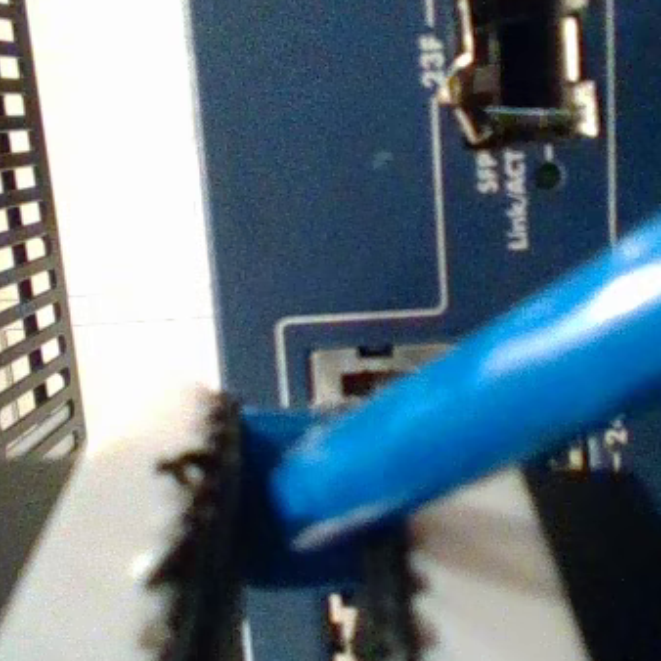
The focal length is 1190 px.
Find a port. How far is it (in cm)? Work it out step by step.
Location: (513, 87)
Edge pixels: (458, 52), (579, 42)
Apparent span = √((579 − 458)² + (52 − 42)²) = 121 px
Physical span ≈ 1.1 cm
Depth = focal length × physical span / apparent span = 1190 × 1.1 / 121 = 10.8 cm
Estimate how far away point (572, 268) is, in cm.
11.5
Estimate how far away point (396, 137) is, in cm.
11.3
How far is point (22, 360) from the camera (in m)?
0.498
